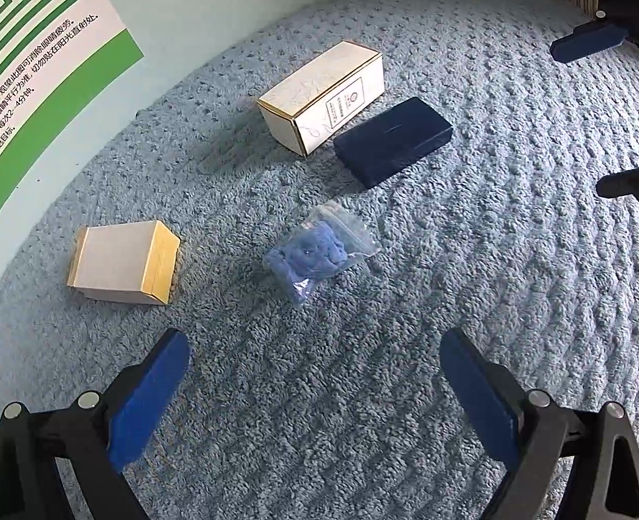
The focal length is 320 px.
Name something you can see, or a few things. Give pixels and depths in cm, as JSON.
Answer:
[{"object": "blue towel", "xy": [415, 390], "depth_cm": 18.0}]

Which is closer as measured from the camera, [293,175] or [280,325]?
[280,325]

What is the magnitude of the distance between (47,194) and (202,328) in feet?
1.159

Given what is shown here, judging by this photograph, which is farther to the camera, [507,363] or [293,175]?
[293,175]

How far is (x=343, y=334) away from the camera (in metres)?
0.204

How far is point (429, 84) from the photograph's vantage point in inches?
10.54

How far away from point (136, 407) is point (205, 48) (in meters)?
0.453

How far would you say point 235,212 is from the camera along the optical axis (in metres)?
0.255

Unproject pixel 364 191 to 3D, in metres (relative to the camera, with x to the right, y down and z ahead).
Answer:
(0.035, -0.053, 0.239)

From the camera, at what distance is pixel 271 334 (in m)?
0.213

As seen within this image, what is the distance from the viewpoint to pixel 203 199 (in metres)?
0.268

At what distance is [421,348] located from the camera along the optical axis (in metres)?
0.190

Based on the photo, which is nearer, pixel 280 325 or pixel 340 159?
pixel 280 325

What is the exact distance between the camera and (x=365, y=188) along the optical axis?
0.240m

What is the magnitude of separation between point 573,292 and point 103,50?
1.779ft

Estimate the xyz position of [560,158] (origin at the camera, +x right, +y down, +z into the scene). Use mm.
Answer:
(220, -90, 214)

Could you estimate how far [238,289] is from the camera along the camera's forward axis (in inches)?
8.97
